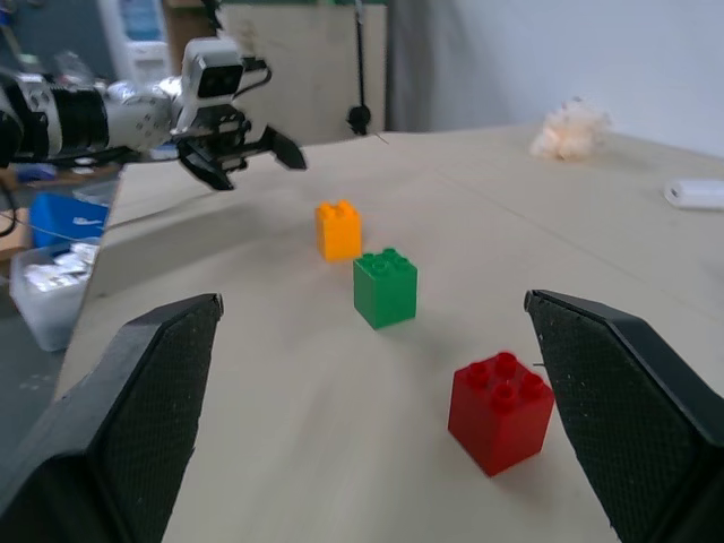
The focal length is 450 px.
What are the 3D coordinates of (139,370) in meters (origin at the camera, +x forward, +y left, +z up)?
(0.065, 0.032, -0.015)

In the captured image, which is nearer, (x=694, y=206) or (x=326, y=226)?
(x=326, y=226)

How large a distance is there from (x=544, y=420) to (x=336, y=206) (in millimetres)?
237

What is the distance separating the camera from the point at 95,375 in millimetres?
65

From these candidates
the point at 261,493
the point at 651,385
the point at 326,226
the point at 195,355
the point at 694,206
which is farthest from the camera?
the point at 694,206

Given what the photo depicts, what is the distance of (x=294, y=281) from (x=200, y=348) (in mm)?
255

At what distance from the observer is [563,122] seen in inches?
24.36

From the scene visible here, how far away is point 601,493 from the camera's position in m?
0.07

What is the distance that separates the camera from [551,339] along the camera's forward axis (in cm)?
9.3

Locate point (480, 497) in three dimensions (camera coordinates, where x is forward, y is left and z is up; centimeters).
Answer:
(18.2, -5.1, -9.4)

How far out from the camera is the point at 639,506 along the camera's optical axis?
0.07 m

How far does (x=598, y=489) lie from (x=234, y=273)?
0.31 metres

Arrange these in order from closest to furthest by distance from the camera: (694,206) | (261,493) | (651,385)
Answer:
(651,385), (261,493), (694,206)

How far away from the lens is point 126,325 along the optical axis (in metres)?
0.08

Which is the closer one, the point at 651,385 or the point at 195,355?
the point at 651,385

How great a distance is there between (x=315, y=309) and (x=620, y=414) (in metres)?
0.25

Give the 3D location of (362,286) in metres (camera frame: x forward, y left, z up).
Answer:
(0.285, -0.004, -0.011)

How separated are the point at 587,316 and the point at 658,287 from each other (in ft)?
0.96

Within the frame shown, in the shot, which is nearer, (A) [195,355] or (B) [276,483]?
(A) [195,355]

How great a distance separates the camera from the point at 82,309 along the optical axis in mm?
315

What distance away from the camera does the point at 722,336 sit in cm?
26.4

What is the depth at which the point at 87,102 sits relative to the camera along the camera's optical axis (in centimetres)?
35.2

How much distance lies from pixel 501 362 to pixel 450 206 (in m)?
0.30
